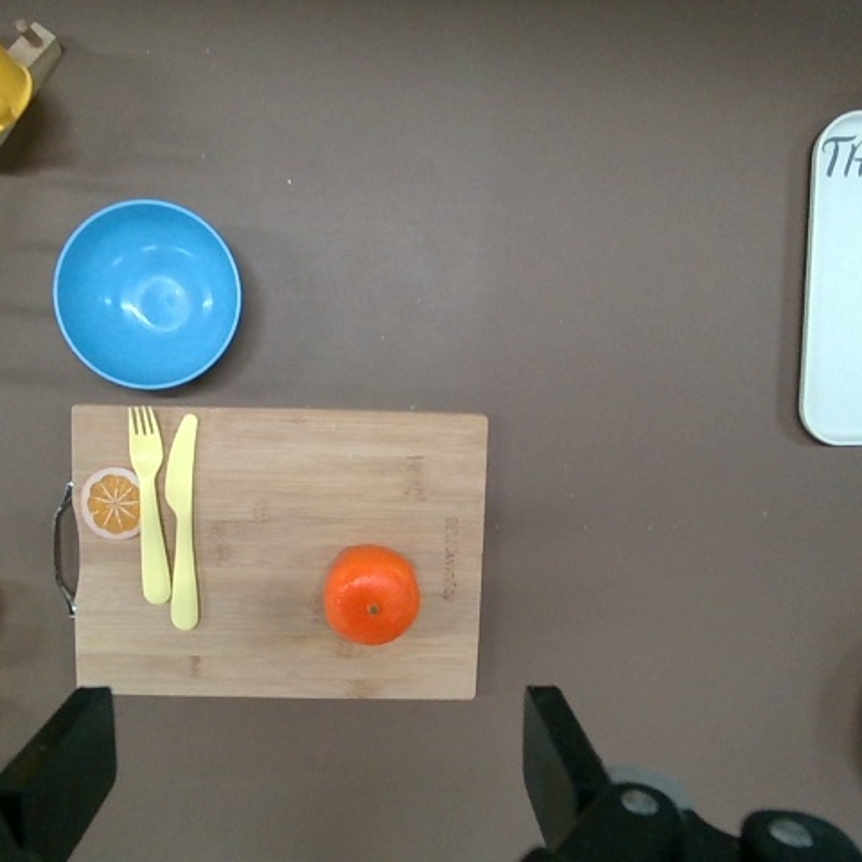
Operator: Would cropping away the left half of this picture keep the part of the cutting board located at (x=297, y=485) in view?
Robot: no
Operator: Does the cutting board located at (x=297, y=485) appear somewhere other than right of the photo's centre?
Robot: yes
